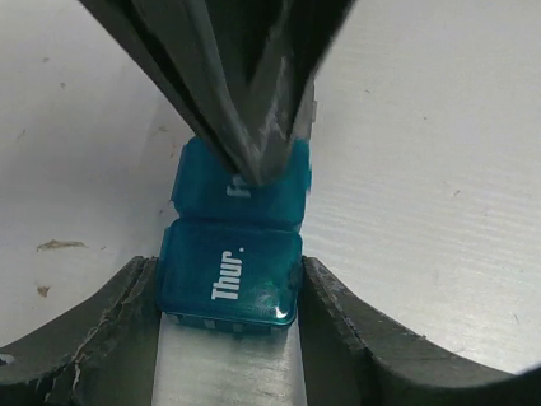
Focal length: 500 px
Input: Say the depth of the spot at (395, 371).
Output: 7 cm
Input: Say the depth of the spot at (456, 210).
Output: 18 cm
Input: Say the depth of the spot at (494, 0).
Output: 23 cm
Input: Say the depth of the spot at (206, 115).
Output: 11 cm
Input: Say the depth of the spot at (457, 349).
Output: 15 cm
Input: Say the depth of the spot at (157, 135).
Output: 19 cm
Input: Let me know the depth of the spot at (364, 46).
Output: 21 cm
